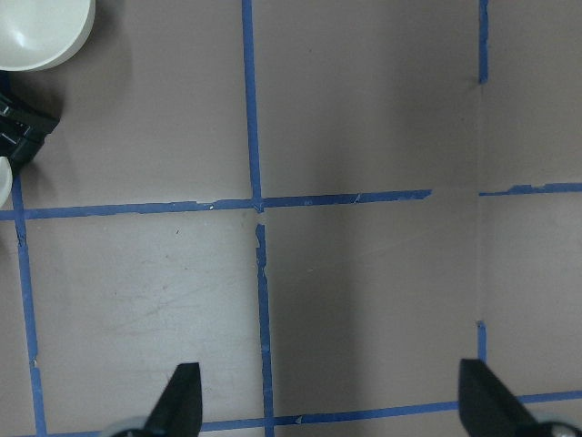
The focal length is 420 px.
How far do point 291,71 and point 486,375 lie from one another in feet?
1.195

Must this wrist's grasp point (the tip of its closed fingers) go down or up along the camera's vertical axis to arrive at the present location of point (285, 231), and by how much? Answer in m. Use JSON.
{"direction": "up", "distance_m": 0.045}

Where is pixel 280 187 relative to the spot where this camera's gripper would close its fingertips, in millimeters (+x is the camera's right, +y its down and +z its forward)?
(-26, -92, 279)

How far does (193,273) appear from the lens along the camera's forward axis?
0.441 m

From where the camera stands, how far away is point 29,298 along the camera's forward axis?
16.98 inches

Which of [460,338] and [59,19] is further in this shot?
[460,338]

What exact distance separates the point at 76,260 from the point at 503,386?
1.371 feet

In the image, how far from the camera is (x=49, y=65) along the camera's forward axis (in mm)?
367

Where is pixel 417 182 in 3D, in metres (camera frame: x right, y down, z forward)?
(0.132, -0.040, 0.447)

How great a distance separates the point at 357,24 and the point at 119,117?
258 mm

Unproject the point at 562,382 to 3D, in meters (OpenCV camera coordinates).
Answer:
(0.308, 0.186, 0.480)

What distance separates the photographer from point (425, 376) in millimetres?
468

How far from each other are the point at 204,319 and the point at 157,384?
8.6cm

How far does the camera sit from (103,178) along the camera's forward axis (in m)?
0.426

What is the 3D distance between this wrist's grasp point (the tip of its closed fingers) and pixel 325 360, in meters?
0.315

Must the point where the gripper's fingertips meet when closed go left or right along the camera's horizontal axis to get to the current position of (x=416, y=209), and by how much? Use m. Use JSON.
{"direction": "right", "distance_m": 0.118}

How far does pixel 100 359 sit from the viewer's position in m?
0.442

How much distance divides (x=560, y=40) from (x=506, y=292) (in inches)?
10.82

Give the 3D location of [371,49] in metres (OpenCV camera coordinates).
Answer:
(0.080, -0.175, 0.432)

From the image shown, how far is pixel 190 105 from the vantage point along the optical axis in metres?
0.425

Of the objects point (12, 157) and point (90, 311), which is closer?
point (12, 157)

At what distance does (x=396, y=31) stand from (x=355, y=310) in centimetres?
29.5

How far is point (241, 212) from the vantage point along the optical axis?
1.439ft

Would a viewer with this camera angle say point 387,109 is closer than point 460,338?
Yes

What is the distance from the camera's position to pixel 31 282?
0.430 meters
